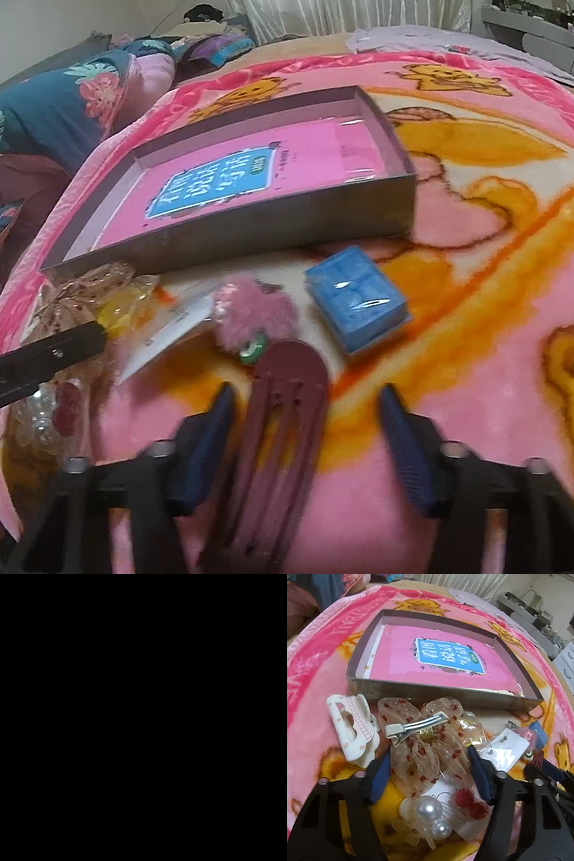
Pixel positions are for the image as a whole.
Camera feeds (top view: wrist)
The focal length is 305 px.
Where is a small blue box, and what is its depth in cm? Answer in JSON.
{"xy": [358, 299], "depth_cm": 12.2}
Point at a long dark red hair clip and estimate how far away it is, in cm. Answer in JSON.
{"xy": [275, 460], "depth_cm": 10.3}
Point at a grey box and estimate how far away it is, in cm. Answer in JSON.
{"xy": [260, 226], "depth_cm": 16.6}
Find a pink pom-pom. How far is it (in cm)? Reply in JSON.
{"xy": [250, 312], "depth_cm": 12.4}
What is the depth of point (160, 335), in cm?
14.0
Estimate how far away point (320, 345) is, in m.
0.14
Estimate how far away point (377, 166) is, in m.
0.22
